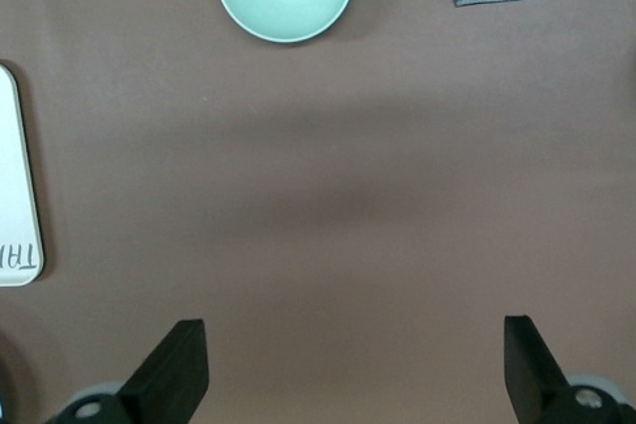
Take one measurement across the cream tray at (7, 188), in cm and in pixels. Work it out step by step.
Actual span ≈ 26.1 cm
Endpoints: (7, 68), (7, 287)
Span in pixels = 287 − 68 = 219 px
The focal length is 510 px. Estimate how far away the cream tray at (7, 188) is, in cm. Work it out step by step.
Distance from the camera = focal length × actual span ÷ span in pixels = 510 × 26.1 ÷ 219 = 60.8 cm
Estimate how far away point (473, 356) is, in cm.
56.6
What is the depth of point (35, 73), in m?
0.569
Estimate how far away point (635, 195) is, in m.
0.526
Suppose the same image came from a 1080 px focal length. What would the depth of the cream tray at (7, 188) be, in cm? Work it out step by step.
Distance from the camera = focal length × actual span ÷ span in pixels = 1080 × 26.1 ÷ 219 = 128.7 cm
